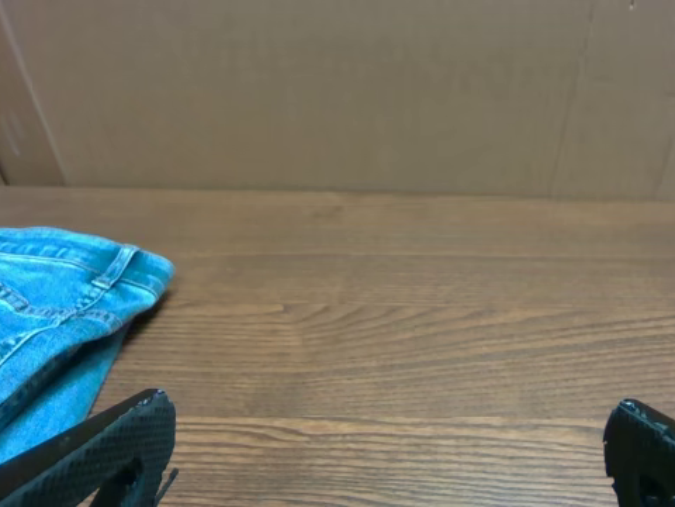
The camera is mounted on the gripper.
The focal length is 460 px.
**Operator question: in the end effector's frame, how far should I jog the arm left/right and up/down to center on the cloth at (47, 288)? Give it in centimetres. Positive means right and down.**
(-25.8, 9.8)

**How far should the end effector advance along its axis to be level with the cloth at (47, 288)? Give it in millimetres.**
220

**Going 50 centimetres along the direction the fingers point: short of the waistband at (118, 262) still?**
no

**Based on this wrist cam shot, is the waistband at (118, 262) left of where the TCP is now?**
yes

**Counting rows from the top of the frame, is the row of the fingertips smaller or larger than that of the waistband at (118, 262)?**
larger

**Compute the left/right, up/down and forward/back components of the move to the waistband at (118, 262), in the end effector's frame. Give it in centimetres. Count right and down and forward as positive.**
(-22.2, 9.5, 25.5)

